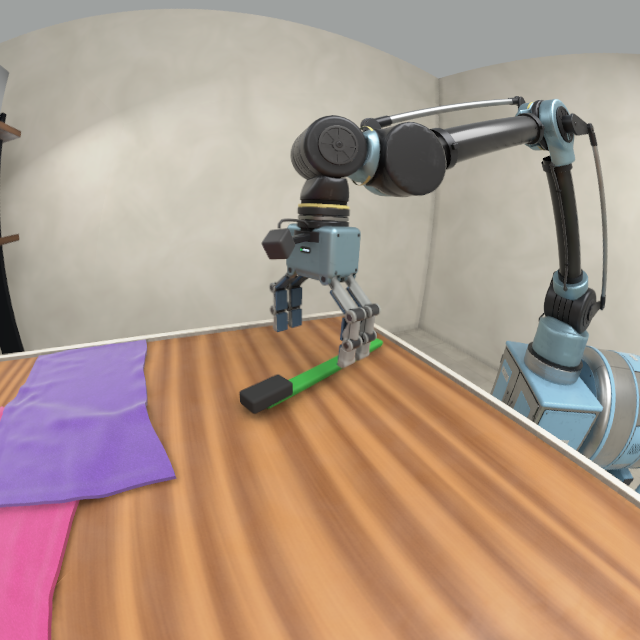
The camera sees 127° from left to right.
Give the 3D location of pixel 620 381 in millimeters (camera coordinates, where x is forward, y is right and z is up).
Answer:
(507, 885, -181)

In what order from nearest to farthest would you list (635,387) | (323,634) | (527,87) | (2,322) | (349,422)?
(323,634)
(349,422)
(635,387)
(2,322)
(527,87)

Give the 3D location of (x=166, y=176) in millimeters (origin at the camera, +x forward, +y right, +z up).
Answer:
(1297, -840, 785)

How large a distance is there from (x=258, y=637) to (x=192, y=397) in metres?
0.285

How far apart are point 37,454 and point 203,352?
0.304 m

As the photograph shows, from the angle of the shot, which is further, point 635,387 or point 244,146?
point 244,146

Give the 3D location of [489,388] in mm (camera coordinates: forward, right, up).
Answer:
(1654, 1121, -453)

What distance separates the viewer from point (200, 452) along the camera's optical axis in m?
0.252

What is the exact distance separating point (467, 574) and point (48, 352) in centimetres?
67.0

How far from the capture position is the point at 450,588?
128mm

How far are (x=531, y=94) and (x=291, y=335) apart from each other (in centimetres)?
222.2

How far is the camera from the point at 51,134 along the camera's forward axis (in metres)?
0.853

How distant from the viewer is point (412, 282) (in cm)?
237.9

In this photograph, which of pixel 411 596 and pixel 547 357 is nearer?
pixel 411 596

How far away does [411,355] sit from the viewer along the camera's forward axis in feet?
1.565

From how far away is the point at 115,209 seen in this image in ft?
4.015

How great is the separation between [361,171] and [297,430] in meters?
0.302

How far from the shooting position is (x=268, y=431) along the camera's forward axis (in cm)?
29.3

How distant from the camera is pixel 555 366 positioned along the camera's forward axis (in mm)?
604

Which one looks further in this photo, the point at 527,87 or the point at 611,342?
the point at 527,87

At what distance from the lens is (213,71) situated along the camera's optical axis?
1.152 metres

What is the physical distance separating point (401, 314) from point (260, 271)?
1.305 m

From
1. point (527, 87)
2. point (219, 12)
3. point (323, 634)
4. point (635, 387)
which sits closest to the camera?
point (323, 634)
